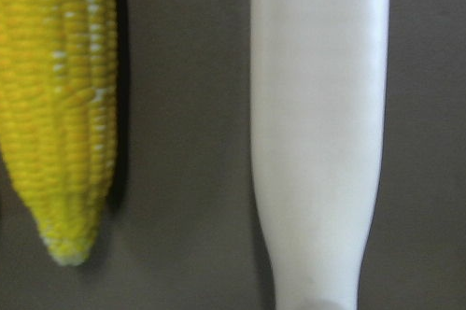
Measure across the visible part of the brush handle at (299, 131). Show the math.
Real size ≈ 3.5 cm
Edges: (251, 131), (383, 133)
Size in pixels = √((383 − 251)² + (133 − 131)²) = 132 px
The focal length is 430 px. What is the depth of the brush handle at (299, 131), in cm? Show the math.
Depth = focal length × real size ÷ size in pixels = 430 × 3.5 ÷ 132 = 11.4 cm
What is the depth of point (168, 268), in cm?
19.6
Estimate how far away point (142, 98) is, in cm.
18.7
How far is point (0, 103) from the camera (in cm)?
13.5
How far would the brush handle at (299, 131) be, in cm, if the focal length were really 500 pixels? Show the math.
Depth = focal length × real size ÷ size in pixels = 500 × 3.5 ÷ 132 = 13.3 cm
